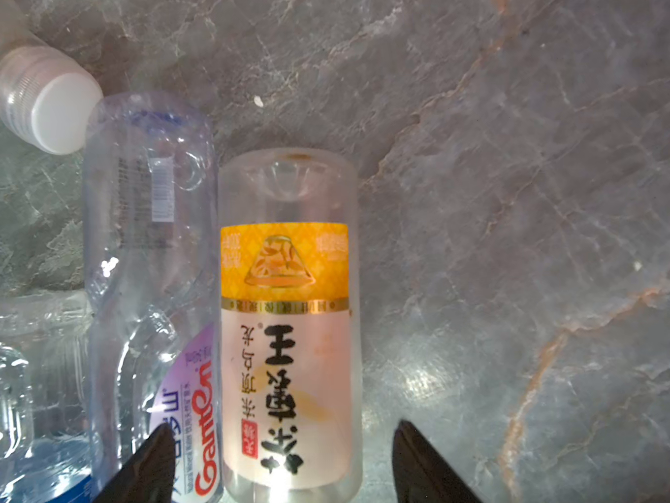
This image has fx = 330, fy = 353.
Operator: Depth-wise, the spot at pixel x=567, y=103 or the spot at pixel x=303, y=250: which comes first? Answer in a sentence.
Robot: The spot at pixel x=303, y=250 is nearer.
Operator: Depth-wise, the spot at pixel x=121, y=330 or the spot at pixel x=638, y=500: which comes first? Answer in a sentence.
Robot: The spot at pixel x=121, y=330 is nearer.
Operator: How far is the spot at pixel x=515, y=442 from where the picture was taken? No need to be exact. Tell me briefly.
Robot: Close to 17 cm.
